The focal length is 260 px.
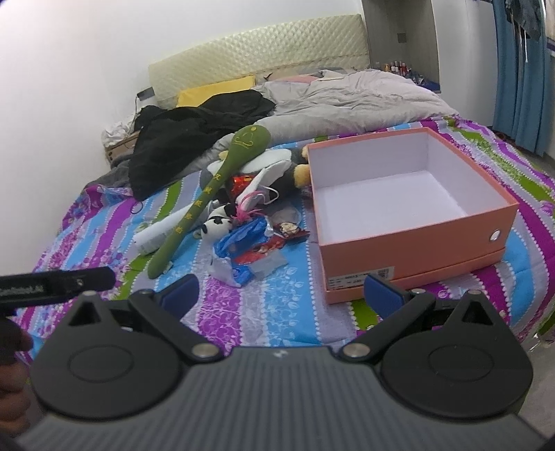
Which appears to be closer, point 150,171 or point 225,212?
point 225,212

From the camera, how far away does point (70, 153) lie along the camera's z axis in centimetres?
133.8

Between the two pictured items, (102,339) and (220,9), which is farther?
(220,9)

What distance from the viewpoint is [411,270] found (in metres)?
0.319

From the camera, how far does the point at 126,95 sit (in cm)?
185.0

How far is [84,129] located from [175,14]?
3.882 ft

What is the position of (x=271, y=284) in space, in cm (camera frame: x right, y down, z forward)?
(-1.7, 11.5, 41.4)

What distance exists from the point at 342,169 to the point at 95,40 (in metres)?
2.417

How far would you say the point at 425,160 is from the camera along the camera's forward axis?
1.854 ft

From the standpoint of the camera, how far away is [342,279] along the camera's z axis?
1.071 ft

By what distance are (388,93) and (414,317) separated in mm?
1201

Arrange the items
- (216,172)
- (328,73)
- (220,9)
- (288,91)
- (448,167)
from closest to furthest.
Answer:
1. (448,167)
2. (216,172)
3. (288,91)
4. (328,73)
5. (220,9)

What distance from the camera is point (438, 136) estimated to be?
1.550ft

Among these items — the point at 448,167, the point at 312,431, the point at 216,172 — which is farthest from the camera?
the point at 216,172

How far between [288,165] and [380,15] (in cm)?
202.9

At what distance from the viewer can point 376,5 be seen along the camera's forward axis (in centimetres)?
148.6

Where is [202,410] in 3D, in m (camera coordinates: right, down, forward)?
(-0.015, 0.037, 0.037)

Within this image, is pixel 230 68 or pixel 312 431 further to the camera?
pixel 230 68

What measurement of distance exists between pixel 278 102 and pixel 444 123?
2.406 feet

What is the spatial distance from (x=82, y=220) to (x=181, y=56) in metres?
1.572

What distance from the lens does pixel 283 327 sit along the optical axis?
34.3 cm

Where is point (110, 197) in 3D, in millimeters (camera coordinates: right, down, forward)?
(-669, -68, 847)

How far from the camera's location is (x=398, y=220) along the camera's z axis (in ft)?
1.533
